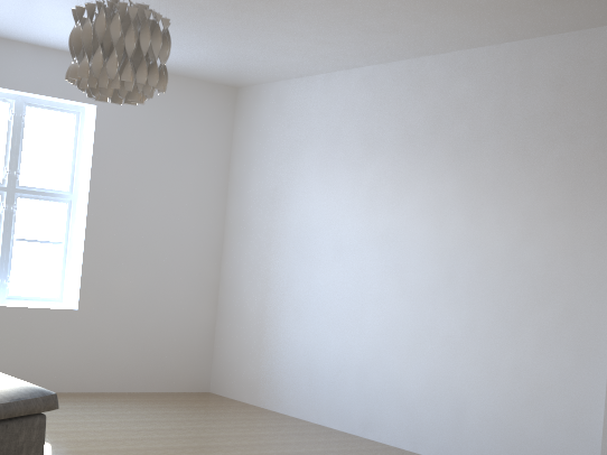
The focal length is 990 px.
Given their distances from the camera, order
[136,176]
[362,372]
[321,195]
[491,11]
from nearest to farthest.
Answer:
[491,11] → [362,372] → [321,195] → [136,176]

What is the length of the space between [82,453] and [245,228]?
11.1 feet

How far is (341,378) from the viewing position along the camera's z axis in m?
7.56

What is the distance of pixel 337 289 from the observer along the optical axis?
770cm

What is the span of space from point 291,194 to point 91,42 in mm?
4983

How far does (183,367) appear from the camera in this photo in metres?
8.82

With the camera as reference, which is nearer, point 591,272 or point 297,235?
point 591,272

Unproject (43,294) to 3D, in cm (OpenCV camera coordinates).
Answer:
(-219, 56, 827)

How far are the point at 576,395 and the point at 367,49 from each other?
281 centimetres

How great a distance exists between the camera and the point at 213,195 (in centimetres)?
897

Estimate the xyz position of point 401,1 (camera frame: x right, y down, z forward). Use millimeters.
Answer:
(565, -1306, 5797)

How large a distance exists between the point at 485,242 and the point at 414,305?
761 mm

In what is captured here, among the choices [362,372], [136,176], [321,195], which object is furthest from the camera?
[136,176]

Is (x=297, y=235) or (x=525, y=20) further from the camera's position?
(x=297, y=235)

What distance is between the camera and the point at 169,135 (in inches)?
342

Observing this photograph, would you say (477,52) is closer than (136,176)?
Yes

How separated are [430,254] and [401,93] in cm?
125

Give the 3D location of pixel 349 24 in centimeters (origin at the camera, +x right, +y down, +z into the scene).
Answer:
(30, -130, 642)

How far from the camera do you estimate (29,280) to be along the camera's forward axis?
820 centimetres

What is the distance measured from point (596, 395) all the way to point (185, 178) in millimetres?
4317

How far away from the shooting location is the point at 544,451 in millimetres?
6006

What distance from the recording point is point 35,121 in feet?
26.9

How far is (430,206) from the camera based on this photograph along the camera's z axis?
6977mm
